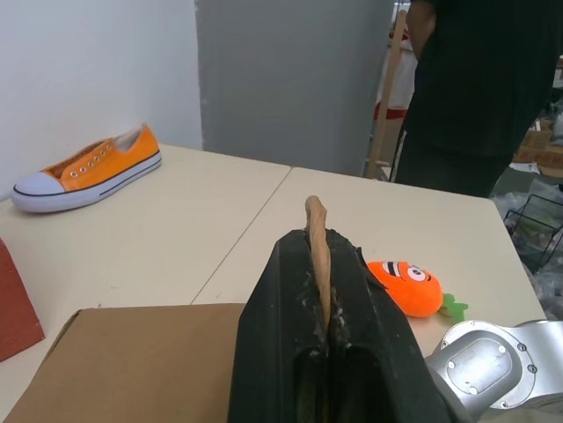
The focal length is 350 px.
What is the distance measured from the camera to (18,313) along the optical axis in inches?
12.31

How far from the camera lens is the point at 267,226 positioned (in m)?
0.521

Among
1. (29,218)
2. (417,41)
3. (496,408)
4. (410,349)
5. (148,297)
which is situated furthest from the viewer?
(417,41)

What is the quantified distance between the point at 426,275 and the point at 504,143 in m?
0.663

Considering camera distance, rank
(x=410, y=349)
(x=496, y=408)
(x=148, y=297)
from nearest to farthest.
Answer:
(x=410, y=349), (x=496, y=408), (x=148, y=297)

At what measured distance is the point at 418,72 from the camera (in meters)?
0.869

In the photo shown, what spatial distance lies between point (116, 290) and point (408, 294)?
32.9 cm

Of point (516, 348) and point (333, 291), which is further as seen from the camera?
point (516, 348)

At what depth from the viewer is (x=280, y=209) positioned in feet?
1.843

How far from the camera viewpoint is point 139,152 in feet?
2.088

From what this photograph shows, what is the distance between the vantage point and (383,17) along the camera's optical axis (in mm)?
910

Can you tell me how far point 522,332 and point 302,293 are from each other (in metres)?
0.251

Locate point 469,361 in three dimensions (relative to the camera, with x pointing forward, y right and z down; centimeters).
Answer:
(22.5, 12.3, 9.7)

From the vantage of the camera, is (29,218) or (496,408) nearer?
(496,408)

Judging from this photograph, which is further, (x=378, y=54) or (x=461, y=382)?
(x=378, y=54)

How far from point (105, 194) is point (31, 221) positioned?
0.108 m

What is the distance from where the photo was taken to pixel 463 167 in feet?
2.933

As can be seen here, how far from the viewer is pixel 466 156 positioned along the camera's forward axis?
34.58 inches

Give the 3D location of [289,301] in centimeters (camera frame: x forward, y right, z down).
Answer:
(6.2, 0.2, 1.6)

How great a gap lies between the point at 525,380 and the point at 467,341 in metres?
0.040

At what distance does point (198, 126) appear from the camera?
0.958 metres

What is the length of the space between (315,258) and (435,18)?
947mm

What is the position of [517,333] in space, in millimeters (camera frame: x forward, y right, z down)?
(240, 165, 84)
